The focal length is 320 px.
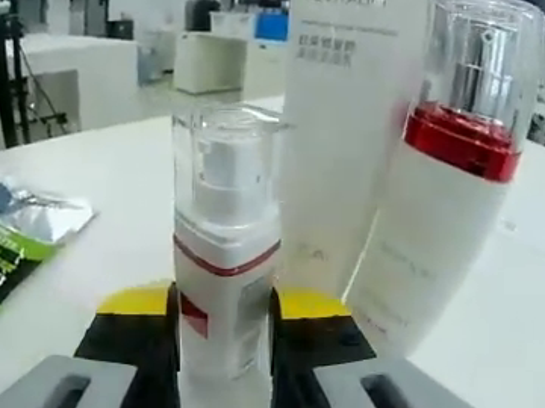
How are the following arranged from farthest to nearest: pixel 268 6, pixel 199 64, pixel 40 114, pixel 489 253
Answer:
pixel 268 6
pixel 199 64
pixel 40 114
pixel 489 253

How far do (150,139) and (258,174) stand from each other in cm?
32.8

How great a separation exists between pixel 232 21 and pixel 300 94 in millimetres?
3212

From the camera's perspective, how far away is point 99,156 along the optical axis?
1.025ft

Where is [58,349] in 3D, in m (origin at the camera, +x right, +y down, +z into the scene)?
(-0.103, 0.081, 0.125)

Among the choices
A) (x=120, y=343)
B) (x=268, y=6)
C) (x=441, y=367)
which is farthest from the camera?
(x=268, y=6)

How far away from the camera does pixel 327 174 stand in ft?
0.369

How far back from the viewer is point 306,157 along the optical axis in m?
0.115

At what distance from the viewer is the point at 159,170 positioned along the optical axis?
0.306 metres

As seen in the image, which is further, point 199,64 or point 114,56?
point 199,64

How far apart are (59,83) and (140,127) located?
63.12 inches

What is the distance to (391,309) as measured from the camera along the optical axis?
10.7cm

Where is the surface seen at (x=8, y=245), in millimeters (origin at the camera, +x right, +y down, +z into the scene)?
(-180, 39, 168)

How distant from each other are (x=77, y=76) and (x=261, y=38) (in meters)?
1.800

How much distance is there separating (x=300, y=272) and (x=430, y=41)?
0.101 metres

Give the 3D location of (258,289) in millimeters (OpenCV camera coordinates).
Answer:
(-4, 29, 104)

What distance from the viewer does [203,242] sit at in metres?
0.091

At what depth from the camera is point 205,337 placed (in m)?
0.110

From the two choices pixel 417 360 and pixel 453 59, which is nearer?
pixel 453 59

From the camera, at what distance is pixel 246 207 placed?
0.291 ft

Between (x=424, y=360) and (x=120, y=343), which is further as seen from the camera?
(x=424, y=360)

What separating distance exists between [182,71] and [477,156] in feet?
12.009

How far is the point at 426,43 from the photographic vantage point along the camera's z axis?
3.18 inches
